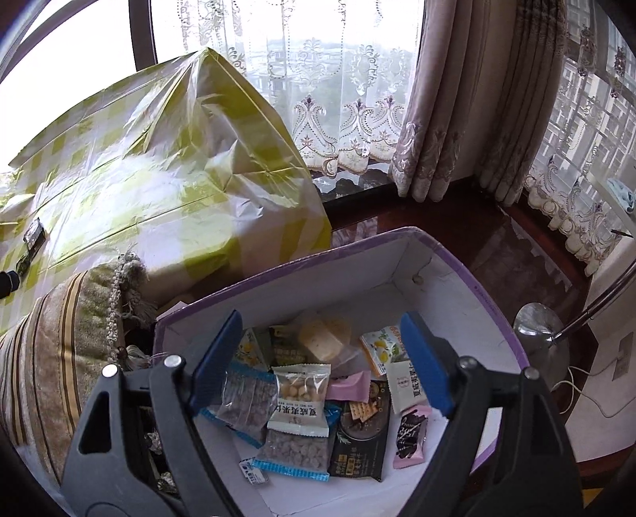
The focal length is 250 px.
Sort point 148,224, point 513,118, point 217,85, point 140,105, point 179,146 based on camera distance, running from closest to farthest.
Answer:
point 148,224
point 217,85
point 179,146
point 140,105
point 513,118

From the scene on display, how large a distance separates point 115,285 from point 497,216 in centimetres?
182.6

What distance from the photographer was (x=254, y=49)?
0.561 metres

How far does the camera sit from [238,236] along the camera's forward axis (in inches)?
8.66

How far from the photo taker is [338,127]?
934mm

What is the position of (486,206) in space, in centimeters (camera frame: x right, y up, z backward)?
(110.3, 27.2, -136.2)

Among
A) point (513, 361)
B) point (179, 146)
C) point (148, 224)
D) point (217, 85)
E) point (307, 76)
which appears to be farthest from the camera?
point (307, 76)

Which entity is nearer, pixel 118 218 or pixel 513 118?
pixel 118 218

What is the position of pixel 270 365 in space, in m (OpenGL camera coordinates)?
(-0.059, -0.135, -0.253)

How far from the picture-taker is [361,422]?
218 millimetres

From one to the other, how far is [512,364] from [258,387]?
0.274 metres

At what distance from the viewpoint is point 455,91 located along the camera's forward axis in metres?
0.669

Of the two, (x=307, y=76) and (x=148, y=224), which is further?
(x=307, y=76)

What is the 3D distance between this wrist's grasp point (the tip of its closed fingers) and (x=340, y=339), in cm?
15.7

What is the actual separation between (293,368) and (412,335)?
0.182 metres

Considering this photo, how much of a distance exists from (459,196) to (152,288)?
159.1cm

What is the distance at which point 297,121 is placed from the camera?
2.869ft

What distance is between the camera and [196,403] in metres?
0.059

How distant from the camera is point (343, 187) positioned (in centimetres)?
113.3

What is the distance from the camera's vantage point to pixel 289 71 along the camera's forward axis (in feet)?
2.222

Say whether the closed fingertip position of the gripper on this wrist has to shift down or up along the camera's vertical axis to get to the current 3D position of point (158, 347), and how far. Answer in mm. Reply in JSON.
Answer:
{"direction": "down", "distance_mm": 54}

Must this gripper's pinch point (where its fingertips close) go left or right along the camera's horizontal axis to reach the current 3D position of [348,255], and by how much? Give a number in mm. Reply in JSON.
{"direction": "right", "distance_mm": 26}

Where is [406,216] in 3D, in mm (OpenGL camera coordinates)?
(443, 164, -1223)

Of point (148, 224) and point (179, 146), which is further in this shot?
point (179, 146)

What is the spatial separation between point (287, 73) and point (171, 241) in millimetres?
755

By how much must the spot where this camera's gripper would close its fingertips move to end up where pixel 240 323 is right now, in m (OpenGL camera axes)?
(-0.040, 0.000, 0.021)

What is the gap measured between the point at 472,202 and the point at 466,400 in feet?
5.385
